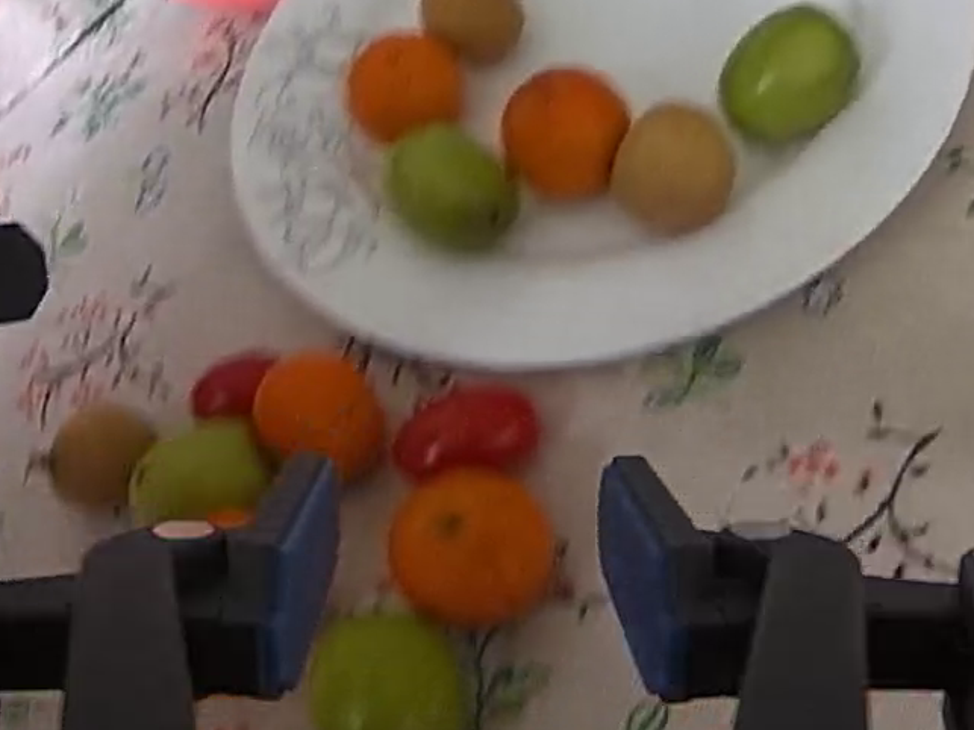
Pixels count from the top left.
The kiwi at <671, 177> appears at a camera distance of 9.5 in.
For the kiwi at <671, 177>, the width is 1.0 in.
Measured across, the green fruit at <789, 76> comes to 1.3 in.
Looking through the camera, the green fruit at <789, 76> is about 9.6 in away.
